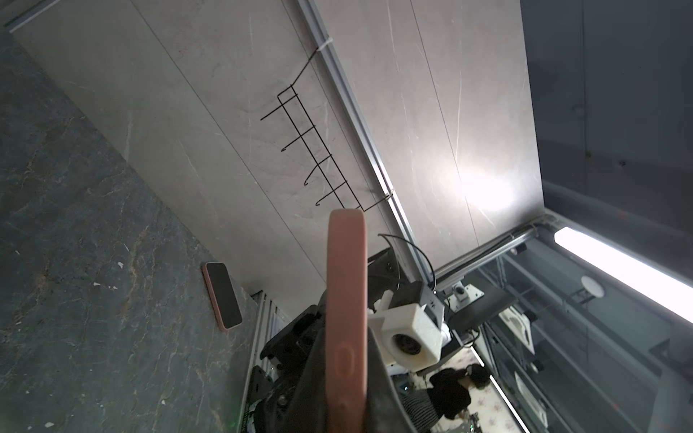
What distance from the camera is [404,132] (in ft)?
2.10

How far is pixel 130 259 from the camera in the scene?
0.41 metres

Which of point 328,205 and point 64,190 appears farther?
point 328,205

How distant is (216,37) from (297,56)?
16.6cm

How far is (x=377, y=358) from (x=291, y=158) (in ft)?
1.91

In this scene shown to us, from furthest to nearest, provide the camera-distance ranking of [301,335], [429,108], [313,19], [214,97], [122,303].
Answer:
[429,108], [214,97], [313,19], [122,303], [301,335]

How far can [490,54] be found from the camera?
1.980 feet

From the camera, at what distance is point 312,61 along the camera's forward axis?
542 millimetres

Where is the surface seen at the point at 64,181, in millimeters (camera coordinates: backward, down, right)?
(-370, -33, -430)

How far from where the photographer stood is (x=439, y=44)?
1.887ft

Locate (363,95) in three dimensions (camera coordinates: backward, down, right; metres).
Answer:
(-0.587, -0.249, 0.043)

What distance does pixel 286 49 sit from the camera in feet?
1.73

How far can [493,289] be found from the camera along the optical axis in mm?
782

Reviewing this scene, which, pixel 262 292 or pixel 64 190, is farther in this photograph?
pixel 262 292

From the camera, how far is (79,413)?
27.2 centimetres

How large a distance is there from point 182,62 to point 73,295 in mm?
433

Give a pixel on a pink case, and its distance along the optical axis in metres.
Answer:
(222, 296), 0.559 metres

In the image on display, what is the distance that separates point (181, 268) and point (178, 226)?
3.95 inches
